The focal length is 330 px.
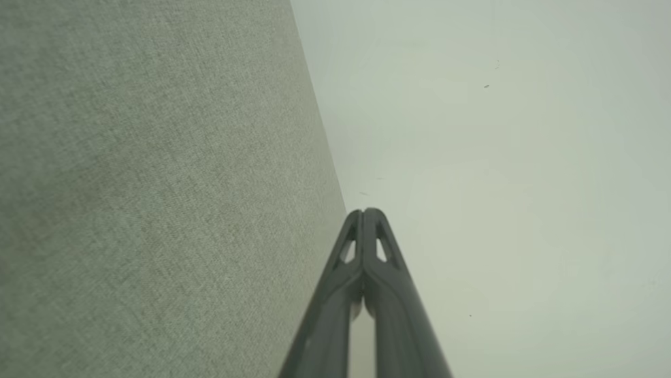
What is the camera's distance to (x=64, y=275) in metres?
0.128

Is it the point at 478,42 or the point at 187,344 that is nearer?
the point at 187,344

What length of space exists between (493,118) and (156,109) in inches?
18.73

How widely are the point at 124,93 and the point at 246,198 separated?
0.107 meters

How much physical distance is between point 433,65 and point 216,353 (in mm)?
471

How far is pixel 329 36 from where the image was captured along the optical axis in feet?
1.684

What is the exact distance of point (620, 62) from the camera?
0.439 metres

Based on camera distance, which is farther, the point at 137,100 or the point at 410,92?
the point at 410,92

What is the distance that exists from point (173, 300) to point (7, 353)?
7.1 cm

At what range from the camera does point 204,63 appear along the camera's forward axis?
0.750ft

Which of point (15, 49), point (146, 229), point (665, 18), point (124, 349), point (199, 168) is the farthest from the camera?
point (665, 18)

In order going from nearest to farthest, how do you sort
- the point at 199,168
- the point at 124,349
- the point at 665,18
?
the point at 124,349 → the point at 199,168 → the point at 665,18

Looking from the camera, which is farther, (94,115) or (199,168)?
(199,168)

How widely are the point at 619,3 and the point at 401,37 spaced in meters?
0.296

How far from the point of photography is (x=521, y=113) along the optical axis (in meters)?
0.494

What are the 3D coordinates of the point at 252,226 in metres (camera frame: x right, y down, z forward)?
(-0.063, 0.028, 0.253)

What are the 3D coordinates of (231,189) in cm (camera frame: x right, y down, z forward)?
(-7.2, 0.1, 23.5)

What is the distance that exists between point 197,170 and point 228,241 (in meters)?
0.051

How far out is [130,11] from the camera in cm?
17.5

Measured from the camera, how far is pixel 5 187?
0.115 meters

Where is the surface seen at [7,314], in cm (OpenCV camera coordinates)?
(-11.0, 4.2, 10.9)

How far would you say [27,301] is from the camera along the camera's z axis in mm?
116

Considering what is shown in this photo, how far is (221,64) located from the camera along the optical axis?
0.247 metres
